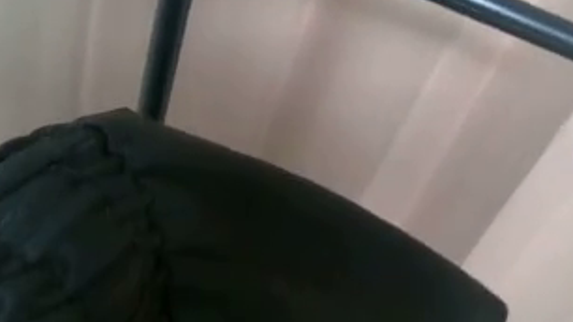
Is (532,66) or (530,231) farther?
(530,231)

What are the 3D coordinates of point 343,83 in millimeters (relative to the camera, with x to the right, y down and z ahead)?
(59, -79, 624)

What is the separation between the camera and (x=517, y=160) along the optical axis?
0.640m

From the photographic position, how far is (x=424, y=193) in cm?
68.3

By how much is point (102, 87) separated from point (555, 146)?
48.2 centimetres

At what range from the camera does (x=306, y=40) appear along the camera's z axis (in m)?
0.608

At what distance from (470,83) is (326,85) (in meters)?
0.145

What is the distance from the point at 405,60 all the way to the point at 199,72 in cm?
20.7

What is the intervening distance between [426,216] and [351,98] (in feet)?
0.579

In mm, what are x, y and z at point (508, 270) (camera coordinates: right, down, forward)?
(273, 135, 736)

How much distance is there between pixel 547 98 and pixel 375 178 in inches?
7.84

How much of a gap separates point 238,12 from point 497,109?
10.82 inches

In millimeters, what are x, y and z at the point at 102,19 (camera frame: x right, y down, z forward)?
(-179, -138, 602)

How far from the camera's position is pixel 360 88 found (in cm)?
62.4

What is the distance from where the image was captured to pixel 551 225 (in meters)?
0.688

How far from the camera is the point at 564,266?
72.8 cm

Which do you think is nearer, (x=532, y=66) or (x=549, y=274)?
(x=532, y=66)

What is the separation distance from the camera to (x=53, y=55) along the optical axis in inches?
24.84

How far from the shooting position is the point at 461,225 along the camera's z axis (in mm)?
704

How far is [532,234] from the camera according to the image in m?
0.698
